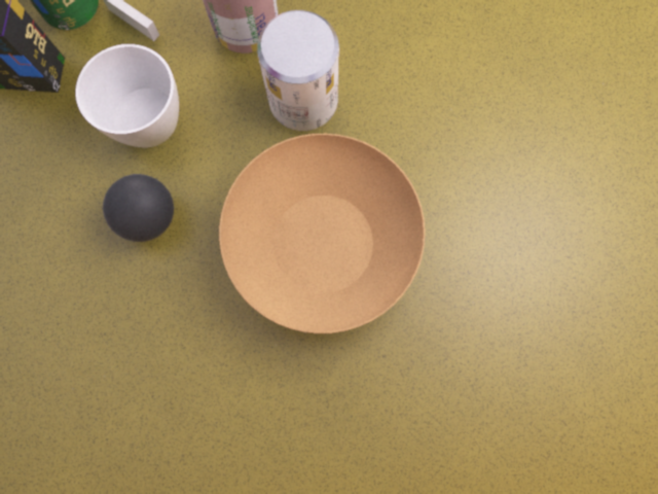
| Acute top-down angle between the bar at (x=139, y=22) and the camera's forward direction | 52° |
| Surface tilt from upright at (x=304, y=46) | 90° |
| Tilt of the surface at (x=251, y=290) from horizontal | 59° |
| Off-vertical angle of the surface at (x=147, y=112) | 90° |
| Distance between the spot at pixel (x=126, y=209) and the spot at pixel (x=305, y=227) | 17.3 centimeters |
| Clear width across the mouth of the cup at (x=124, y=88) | 9.0 centimeters |
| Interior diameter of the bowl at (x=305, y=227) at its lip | 18.7 centimeters |
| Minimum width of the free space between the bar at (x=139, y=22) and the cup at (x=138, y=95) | 5.3 centimeters |
